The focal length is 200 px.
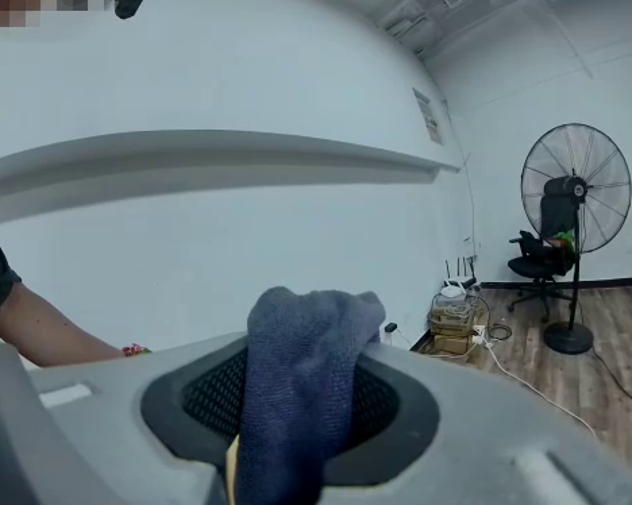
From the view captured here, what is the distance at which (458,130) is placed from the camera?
6.440 feet

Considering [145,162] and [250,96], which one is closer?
[145,162]

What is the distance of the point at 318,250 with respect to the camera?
943 millimetres

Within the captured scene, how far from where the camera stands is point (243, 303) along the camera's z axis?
73.1cm

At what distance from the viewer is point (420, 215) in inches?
62.03

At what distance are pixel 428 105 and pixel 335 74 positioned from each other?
1.43 m

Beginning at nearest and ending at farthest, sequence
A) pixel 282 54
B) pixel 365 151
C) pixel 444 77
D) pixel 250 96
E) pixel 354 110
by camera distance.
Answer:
pixel 250 96, pixel 282 54, pixel 354 110, pixel 365 151, pixel 444 77

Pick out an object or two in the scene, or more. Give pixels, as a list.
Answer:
- cloth (309,344)

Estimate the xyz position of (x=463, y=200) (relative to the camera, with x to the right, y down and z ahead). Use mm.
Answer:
(1759, -581, 2105)

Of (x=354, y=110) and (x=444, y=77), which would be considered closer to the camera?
(x=354, y=110)

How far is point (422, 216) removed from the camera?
158.8 centimetres

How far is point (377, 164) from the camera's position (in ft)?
4.12

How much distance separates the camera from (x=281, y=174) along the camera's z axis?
0.84m

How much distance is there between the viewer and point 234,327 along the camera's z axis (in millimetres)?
704

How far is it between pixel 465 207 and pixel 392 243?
158.9 centimetres

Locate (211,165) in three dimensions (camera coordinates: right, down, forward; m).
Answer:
(-0.390, -0.325, 0.661)

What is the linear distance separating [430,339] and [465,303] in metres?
0.42

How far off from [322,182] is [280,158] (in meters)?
0.24
